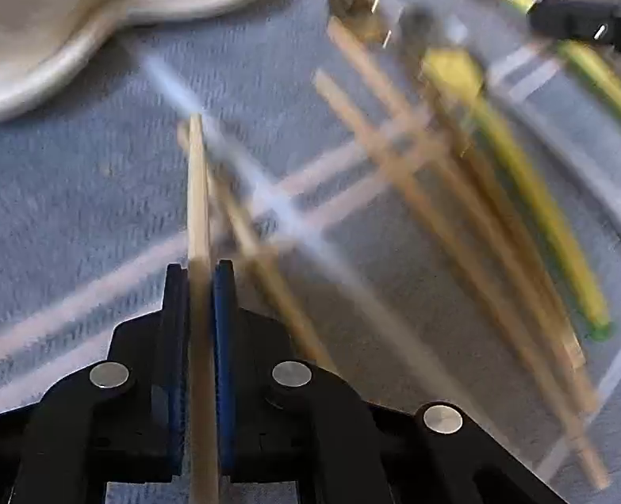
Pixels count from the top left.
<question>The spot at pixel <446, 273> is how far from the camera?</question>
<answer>roughly 16.3 cm</answer>
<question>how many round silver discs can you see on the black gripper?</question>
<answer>three</answer>
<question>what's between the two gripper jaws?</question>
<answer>A thin, pale wooden stick that looks like a chopstick is between the jaws.</answer>
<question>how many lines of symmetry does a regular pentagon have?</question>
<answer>A regular pentagon has five lines of symmetry.</answer>
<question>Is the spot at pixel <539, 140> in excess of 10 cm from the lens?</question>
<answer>yes</answer>
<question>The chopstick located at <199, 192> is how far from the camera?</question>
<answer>roughly 14.4 cm</answer>
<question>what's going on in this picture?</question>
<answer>A black gripper is holding a thin wooden stick over a blue-grey striped cloth, with more sticks and some blurry utensils lying around.</answer>
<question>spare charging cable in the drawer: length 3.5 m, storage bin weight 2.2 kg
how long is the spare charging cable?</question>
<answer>The spare charging cable is 3.5 m long.</answer>
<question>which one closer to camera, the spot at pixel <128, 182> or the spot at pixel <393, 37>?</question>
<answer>the spot at pixel <128, 182></answer>
